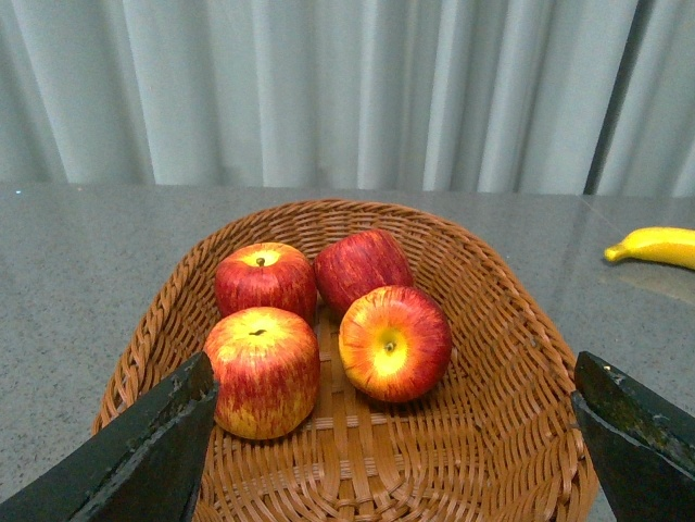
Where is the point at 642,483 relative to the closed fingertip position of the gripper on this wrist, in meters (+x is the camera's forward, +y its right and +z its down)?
(-0.023, 0.045, 0.018)

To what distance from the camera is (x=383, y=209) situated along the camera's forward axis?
1.332 feet

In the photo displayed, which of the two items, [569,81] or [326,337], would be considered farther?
[569,81]

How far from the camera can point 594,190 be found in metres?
0.661

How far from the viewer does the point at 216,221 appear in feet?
1.754

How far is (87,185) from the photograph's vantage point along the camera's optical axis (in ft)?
2.123

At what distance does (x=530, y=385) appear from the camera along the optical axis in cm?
24.0

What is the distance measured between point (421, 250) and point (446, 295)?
5.2 cm

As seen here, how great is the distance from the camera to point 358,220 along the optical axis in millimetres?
413

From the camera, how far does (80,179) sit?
640 millimetres

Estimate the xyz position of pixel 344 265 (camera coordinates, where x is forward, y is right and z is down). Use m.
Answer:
(0.297, -0.002, -0.001)

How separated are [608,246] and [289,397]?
1.438 ft

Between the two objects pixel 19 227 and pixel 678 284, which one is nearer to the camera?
pixel 678 284

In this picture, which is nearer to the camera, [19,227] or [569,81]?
[19,227]

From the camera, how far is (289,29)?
1.820 ft

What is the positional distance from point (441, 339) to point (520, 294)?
0.075 meters

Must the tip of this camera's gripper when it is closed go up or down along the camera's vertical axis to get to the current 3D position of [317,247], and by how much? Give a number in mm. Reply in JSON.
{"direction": "up", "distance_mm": 41}

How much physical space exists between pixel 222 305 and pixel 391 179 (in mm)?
431

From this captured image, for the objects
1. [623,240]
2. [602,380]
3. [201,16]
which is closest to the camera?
[602,380]

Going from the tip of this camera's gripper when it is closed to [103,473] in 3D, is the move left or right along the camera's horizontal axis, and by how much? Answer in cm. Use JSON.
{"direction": "left", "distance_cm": 4.5}

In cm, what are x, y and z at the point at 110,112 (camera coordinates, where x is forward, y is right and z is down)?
(62.1, -34.2, -22.4)

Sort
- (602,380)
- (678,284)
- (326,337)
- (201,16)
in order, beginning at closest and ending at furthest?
1. (602,380)
2. (326,337)
3. (678,284)
4. (201,16)

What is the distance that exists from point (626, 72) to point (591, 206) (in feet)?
0.597

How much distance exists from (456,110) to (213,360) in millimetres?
514

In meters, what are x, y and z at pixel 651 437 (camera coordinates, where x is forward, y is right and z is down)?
(0.076, 0.054, 0.030)

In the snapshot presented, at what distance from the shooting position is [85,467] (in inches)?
2.55

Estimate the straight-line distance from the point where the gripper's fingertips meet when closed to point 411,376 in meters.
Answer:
0.150
